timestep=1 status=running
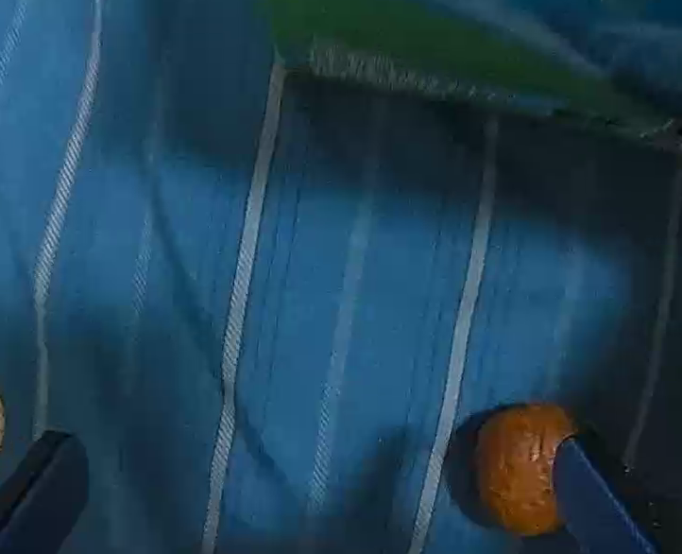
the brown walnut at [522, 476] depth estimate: 15.0 cm
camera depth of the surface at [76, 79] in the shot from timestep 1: 16.0 cm
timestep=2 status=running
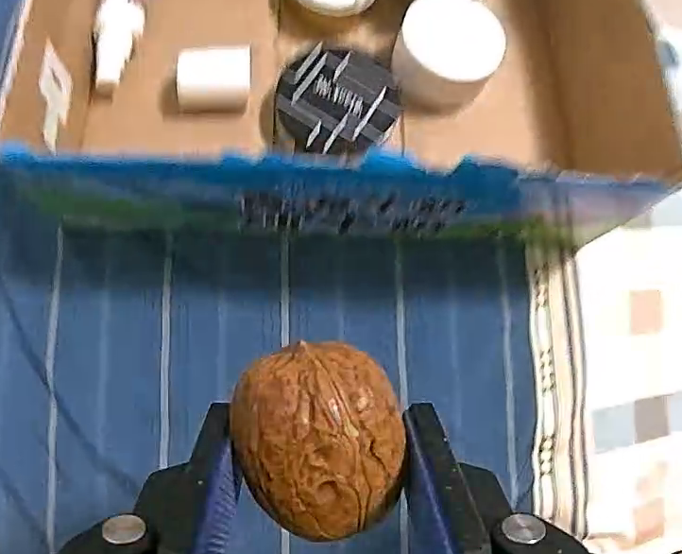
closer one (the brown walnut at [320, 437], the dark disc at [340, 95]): the brown walnut
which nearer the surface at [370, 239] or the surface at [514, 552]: the surface at [514, 552]
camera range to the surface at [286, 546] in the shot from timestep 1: 16.4 cm
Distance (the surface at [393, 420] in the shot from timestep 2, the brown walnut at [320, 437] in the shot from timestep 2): 1.5 cm
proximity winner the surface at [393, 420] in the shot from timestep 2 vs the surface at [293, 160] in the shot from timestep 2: the surface at [393, 420] in the shot from timestep 2
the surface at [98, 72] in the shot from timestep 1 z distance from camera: 16.0 cm
